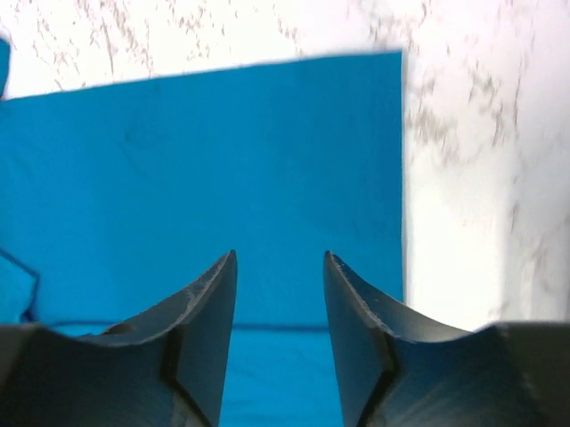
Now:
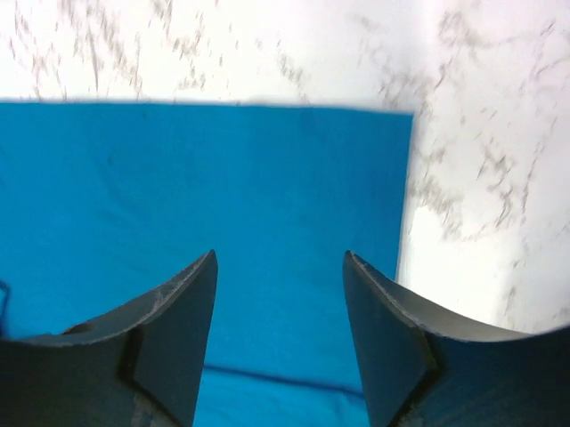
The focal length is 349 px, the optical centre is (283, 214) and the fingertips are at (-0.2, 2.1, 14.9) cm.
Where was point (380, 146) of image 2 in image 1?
[374, 86]
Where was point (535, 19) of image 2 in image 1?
out of view
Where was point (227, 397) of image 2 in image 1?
[251, 354]
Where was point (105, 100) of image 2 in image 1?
[120, 82]
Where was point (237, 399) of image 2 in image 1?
[260, 355]
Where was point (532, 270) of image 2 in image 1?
[532, 184]
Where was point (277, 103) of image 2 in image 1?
[276, 60]
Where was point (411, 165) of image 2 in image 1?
[404, 99]
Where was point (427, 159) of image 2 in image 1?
[420, 91]
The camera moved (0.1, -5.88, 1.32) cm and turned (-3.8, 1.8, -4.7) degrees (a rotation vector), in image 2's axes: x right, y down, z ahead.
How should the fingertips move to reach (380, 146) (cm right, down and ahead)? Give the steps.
In image 1: (374, 86)
Lens distortion: small
Without the rotation = (374, 86) rotated by (3.8, -1.8, 4.7) degrees = (376, 68)
Disparity in y = 68 - 146 = -78 px
Pixels from centre = 68 - 214 = -146 px
Depth = (focal length * move down - pixels from centre * move ahead) / disparity = (349 * (-5.88) - (-146) * 1.32) / (-78) = (-2052.12 - (-192.72)) / (-78) = -1859.4 / (-78) = 23.8 cm
Right of the camera = (x - centre x) * depth / focal length = (380 - 283) * 23.8 / 349 = 6.6 cm
Down from the camera = (y - centre y) * depth / focal length = (146 - 214) * 23.8 / 349 = -4.6 cm
From the fingertips = (right, down, depth) - fingertips = (6.6, -4.6, 23.8) - (-0.2, 2.1, 14.9) = (6.8, -6.7, 8.9) cm
Is that point where the fingertips would close? no
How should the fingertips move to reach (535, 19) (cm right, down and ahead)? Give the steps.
In image 1: out of view, so can't triangulate
Estimated depth ~ 19.9 cm
Right of the camera ~ 14.6 cm
Down from the camera ~ -11.3 cm
From the fingertips = (right, down, depth) - fingertips = (14.6, -11.3, 19.9) - (-0.2, 2.1, 14.9) = (14.8, -13.4, 5.0) cm
Is that point where the fingertips would close? no
